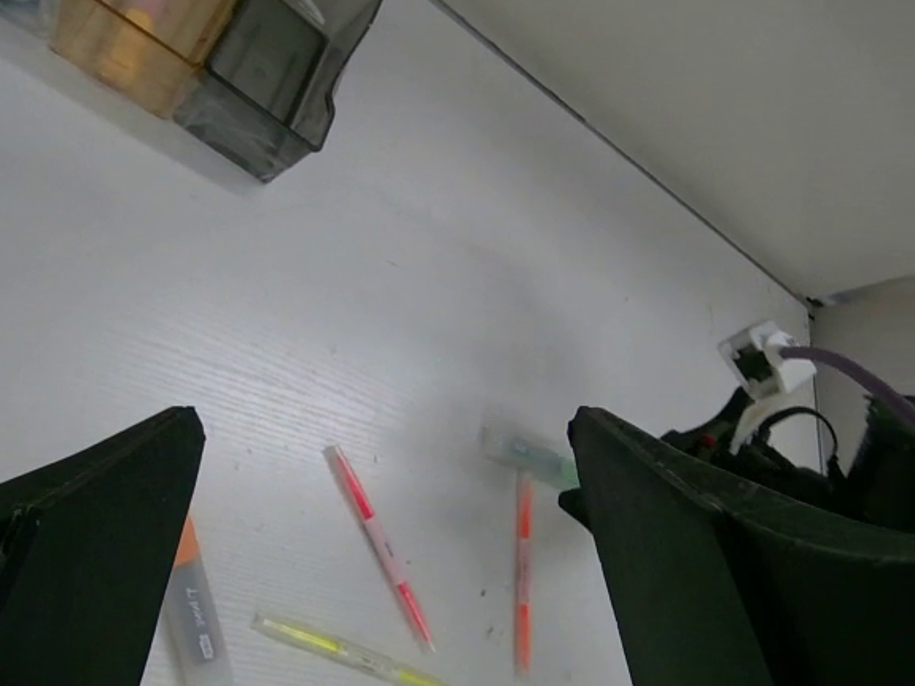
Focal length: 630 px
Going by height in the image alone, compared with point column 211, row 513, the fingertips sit higher.
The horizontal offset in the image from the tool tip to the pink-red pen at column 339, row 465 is 40 mm left.
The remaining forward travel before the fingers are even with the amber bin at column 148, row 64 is 266 mm.
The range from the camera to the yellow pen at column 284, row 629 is 361 mm.
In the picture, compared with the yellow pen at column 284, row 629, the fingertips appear higher.
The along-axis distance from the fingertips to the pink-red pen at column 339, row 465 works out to 117 mm.
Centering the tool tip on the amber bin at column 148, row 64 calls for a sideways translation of 142 mm left.
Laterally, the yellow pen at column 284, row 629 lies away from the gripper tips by 68 mm left.
